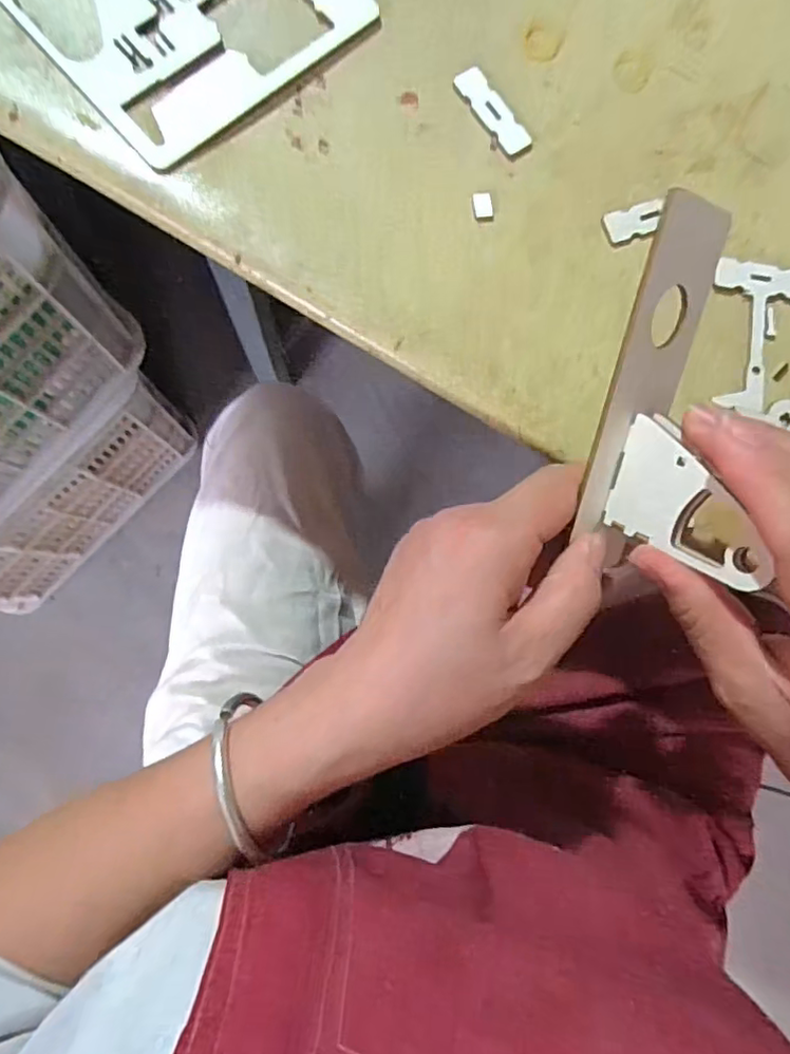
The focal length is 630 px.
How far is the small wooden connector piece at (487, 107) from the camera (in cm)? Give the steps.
Endpoints: (461, 72), (523, 153)
Real size ≈ 5.3 cm
Size in the image = √((523 - 461)² + (153 - 72)²) = 102 px
Depth = focal length · real size / size in the image = 630 · 5.3 / 102 = 32.7 cm
